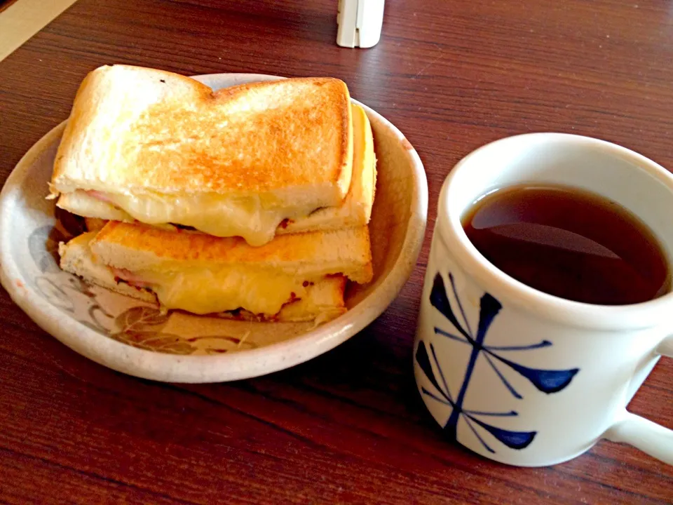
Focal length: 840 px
Work out how far the melted cheese seen at (212, 214) is from the stacked sandwich half seen at (218, 191).
Approx. 0.9 cm.
Is the melted cheese seen at (212, 214) less than 60 cm out from the lens? (Y/N)
Y.
Which would the camera see as farther away: the toasted bread slice seen at (310, 222) or the point at (2, 155)?
The point at (2, 155).
the stacked sandwich half seen at (218, 191) further than 40 cm from cam
(Y/N)
N.
If I drew a straight line from the toasted bread slice seen at (310, 222) to the point at (634, 271), how long would it be?
Approx. 11.9 cm.
Tell me the distance from the viewpoint to the point at (634, 271).
Approx. 25.9 cm.
